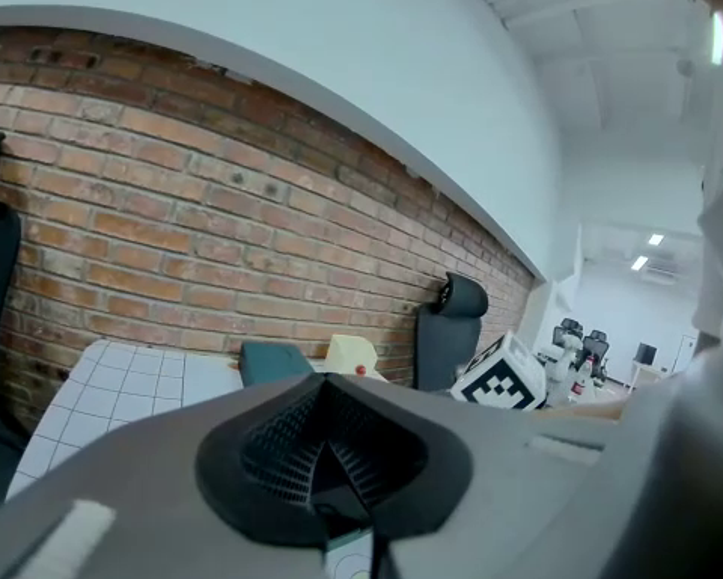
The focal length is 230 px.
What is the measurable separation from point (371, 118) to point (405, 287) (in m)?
0.586

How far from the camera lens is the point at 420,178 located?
2.531ft

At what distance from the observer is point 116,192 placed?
278 millimetres

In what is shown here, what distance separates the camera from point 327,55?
1.086 feet

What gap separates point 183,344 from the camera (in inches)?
17.74

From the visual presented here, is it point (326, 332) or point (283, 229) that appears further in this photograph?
point (326, 332)

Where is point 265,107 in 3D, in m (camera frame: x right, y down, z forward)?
(-0.216, -0.433, 0.408)

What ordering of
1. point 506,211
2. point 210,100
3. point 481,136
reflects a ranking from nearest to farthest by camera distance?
point 210,100
point 481,136
point 506,211

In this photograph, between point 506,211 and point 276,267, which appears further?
point 506,211

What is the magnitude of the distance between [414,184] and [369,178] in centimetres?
20.8

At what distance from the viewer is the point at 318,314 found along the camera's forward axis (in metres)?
0.664

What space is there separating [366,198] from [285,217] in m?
0.263

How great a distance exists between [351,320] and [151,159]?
0.703m

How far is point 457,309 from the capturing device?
2.970ft

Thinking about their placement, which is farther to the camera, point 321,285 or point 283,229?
point 321,285

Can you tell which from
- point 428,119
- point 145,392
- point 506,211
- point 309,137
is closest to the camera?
point 145,392

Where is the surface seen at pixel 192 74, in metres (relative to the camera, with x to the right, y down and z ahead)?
(-0.359, -0.474, 0.282)

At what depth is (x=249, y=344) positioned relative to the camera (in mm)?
510

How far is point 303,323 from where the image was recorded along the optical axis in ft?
2.104

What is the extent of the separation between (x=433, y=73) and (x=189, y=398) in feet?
3.433

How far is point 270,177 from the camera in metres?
0.471

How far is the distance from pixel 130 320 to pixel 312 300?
47.1 centimetres

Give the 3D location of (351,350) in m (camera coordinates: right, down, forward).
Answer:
(-0.025, 0.172, 0.636)
